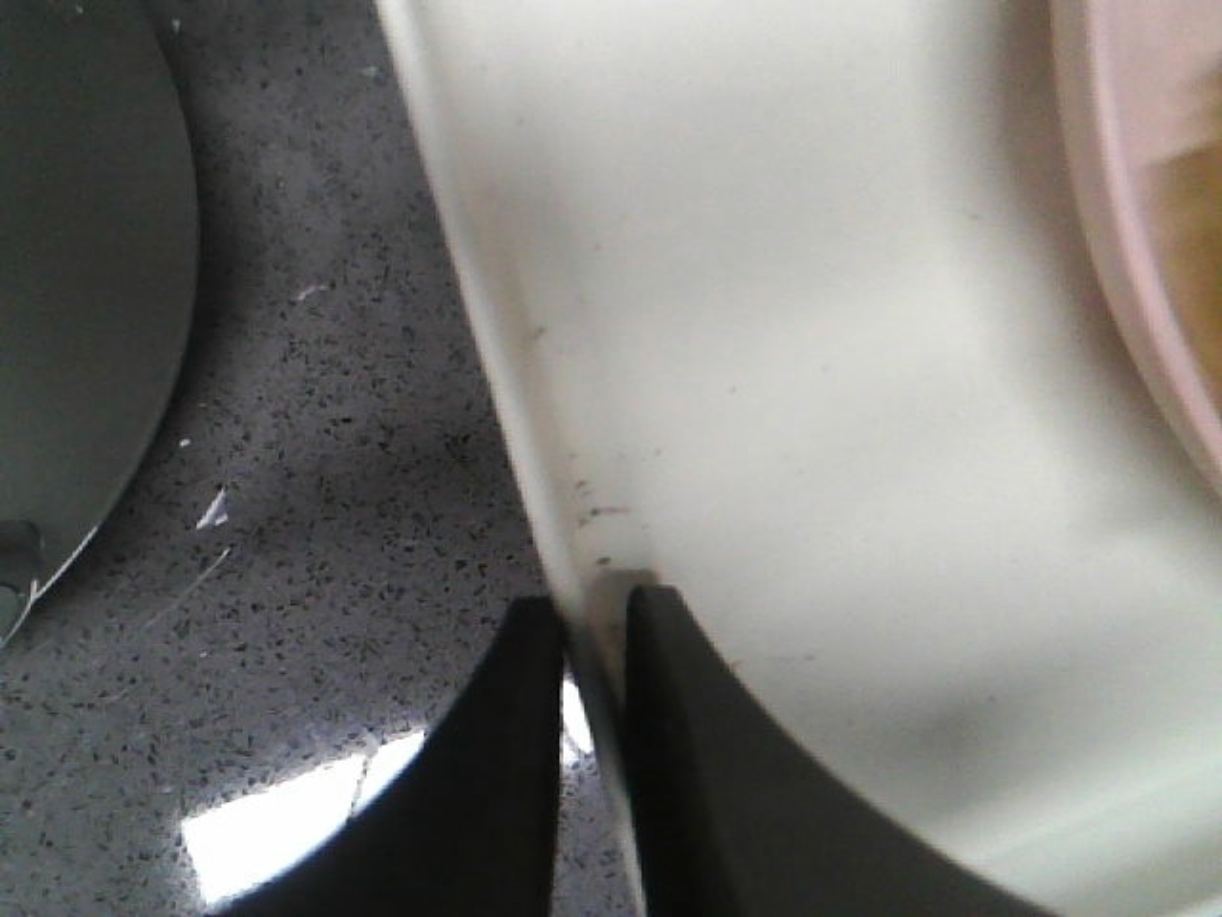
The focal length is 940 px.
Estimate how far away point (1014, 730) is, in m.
0.134
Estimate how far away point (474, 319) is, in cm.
12.6
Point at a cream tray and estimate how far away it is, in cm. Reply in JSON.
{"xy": [821, 383], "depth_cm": 12.4}
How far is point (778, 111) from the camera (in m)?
0.117
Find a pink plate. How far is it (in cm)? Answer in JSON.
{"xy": [1146, 287], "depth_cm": 11.6}
